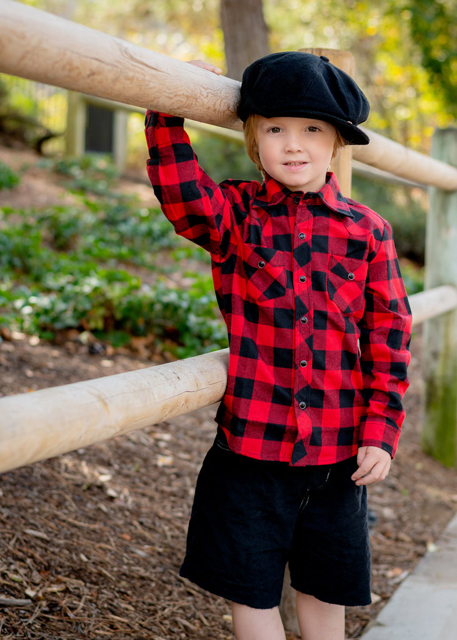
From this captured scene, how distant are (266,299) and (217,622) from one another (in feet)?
3.62

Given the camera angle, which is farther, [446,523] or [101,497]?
[446,523]

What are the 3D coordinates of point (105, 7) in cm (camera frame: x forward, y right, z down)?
(1480, -276, -702)

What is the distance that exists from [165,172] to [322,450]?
68 centimetres

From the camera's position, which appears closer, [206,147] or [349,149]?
[349,149]

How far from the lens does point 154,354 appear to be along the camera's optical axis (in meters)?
3.65

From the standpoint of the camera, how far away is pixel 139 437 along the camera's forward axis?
9.35ft

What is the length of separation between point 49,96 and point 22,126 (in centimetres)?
195

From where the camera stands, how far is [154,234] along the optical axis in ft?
19.5

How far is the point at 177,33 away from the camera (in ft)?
54.5

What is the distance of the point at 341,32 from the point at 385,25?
1.86 meters

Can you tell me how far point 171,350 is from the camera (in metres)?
3.65

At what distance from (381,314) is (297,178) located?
367 mm

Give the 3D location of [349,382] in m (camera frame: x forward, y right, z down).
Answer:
(1.49, 0.27, 0.14)

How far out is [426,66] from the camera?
286 inches

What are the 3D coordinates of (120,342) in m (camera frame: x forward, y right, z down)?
(3.61, -0.59, 0.12)

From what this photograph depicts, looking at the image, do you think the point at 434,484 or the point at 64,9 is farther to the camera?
the point at 64,9

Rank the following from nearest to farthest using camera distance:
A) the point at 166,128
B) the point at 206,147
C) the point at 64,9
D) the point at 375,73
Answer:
the point at 166,128, the point at 206,147, the point at 375,73, the point at 64,9

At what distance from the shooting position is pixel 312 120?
4.58 ft

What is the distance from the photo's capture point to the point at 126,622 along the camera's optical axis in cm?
181

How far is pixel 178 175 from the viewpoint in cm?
135

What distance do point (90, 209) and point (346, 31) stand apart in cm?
660

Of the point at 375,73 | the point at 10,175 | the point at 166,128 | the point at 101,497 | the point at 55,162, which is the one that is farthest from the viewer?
the point at 375,73
